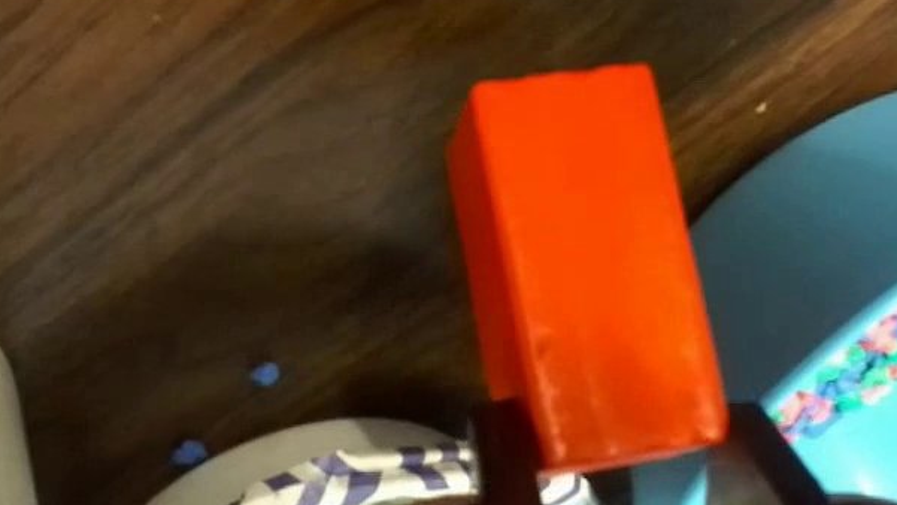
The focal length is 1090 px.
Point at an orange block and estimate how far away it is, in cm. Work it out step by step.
Pixel: (581, 271)
Edge pixels: (542, 76), (620, 465)
Apparent size = sqrt((620 - 542)^2 + (465 - 76)^2) = 397 px
Physical size ≈ 6.1 cm
Distance = focal length * physical size / apparent size = 1090 * 6.1 / 397 = 16.7 cm
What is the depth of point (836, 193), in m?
0.219
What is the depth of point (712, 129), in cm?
23.9
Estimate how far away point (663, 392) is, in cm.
15.9
